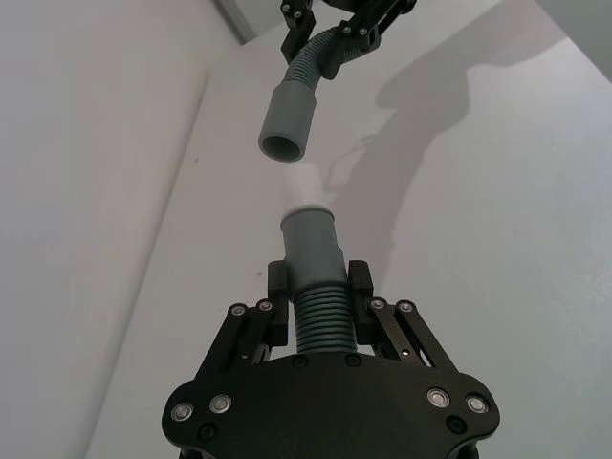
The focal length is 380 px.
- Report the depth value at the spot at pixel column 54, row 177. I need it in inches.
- Estimated at 14.5 inches.
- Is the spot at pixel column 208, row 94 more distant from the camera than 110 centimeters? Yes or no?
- No
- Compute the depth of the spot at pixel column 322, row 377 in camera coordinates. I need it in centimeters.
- 10.3 centimeters or so.
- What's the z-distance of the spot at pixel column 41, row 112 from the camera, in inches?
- The camera is 14.7 inches from the spot at pixel column 41, row 112.
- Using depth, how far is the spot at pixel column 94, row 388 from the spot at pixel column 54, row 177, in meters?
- Around 0.206 meters.
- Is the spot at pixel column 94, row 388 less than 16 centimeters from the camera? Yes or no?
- No
